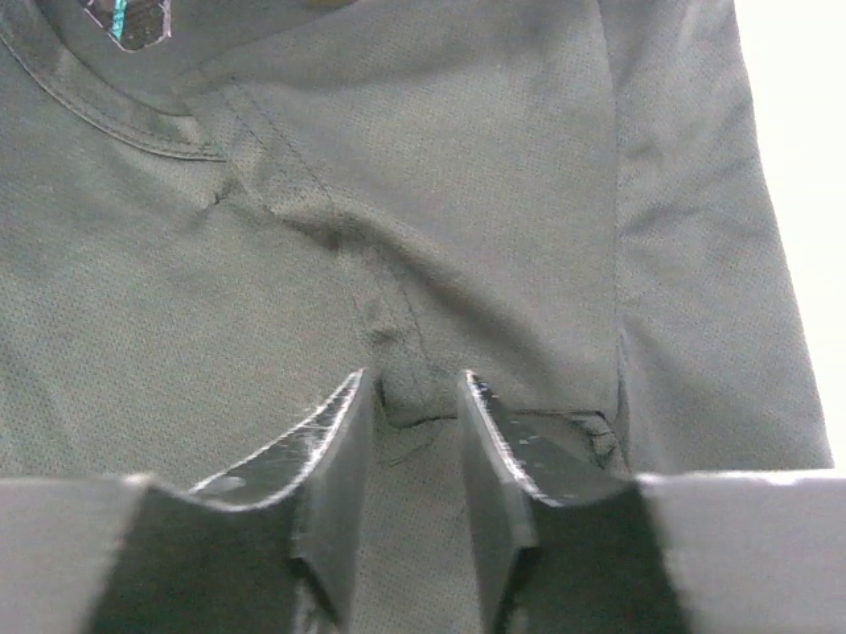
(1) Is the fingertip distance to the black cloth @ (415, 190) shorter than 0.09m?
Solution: yes
